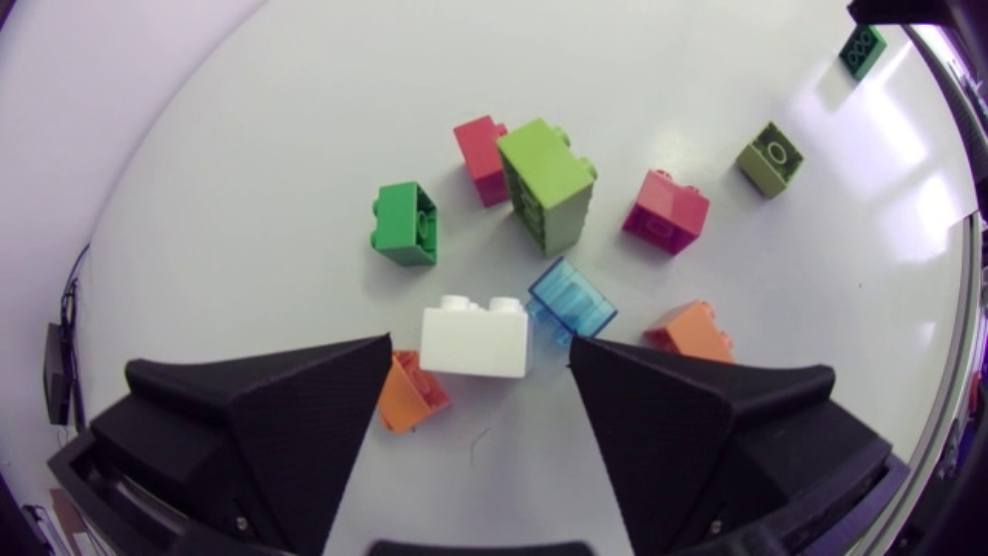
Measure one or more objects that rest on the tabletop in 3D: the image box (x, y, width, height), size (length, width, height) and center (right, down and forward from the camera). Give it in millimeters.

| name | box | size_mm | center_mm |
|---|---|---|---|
| lime green toy brick | [497, 119, 100, 137] | [34, 25, 63] | [21, -29, 138] |
| red toy brick | [622, 170, 88, 85] | [31, 24, 31] | [77, -26, 145] |
| lime green toy brick | [370, 182, 67, 84] | [33, 24, 31] | [-40, -22, 162] |

